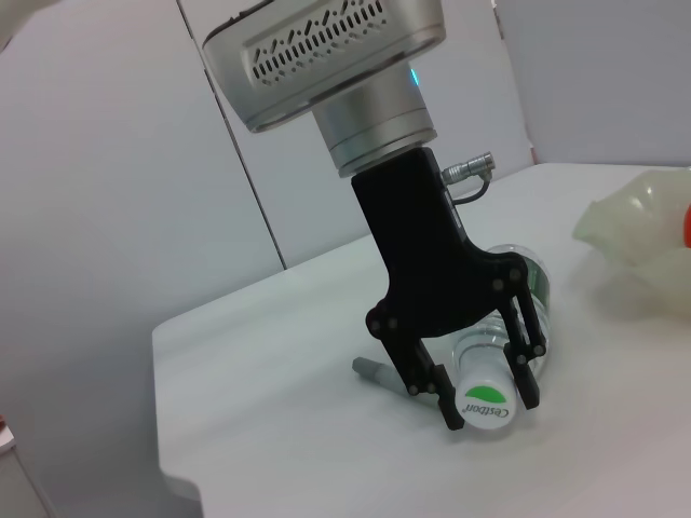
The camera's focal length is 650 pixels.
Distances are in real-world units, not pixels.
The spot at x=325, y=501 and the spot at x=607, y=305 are 0.245 meters apart.
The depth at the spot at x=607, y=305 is 0.470 meters.
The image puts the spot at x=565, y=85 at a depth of 0.842 meters.
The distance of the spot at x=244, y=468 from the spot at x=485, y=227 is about 0.430 meters.
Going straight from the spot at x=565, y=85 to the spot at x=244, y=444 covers 0.625 meters.
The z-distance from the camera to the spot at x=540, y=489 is 0.315 meters.
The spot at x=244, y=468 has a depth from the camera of 0.427 meters.
